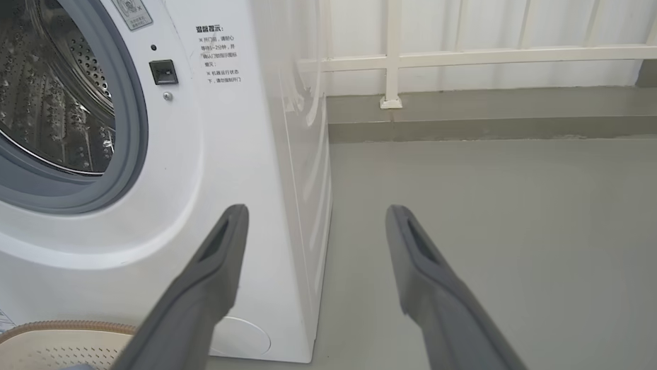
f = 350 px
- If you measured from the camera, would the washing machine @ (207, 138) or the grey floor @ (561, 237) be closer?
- the washing machine
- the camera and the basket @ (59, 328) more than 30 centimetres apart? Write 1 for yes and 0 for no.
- 1
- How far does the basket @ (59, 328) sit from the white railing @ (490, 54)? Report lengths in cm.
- approximately 113.4 centimetres
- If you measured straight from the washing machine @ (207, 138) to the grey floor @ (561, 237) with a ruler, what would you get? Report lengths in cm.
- approximately 70.2 centimetres
